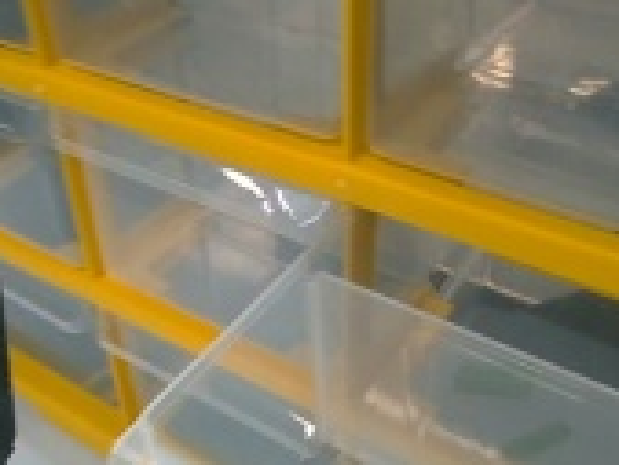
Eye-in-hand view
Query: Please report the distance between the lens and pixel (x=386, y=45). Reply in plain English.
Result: Looking through the camera, pixel (x=386, y=45) is about 19.7 centimeters away.
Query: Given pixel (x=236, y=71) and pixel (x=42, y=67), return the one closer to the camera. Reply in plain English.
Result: Comparing pixel (x=236, y=71) and pixel (x=42, y=67), the smaller distance from the camera belongs to pixel (x=236, y=71).
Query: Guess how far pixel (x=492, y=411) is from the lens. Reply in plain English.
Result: Measured from the camera, pixel (x=492, y=411) is 20.4 centimeters away.
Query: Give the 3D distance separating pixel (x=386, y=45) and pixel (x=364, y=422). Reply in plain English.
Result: The direct distance between pixel (x=386, y=45) and pixel (x=364, y=422) works out to 10.6 centimeters.
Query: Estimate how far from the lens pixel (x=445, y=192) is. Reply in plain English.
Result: Pixel (x=445, y=192) sits 20.5 centimeters from the camera.
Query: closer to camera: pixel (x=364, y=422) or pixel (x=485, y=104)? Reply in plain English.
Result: Of pixel (x=364, y=422) and pixel (x=485, y=104), the shallower in depth is pixel (x=485, y=104).
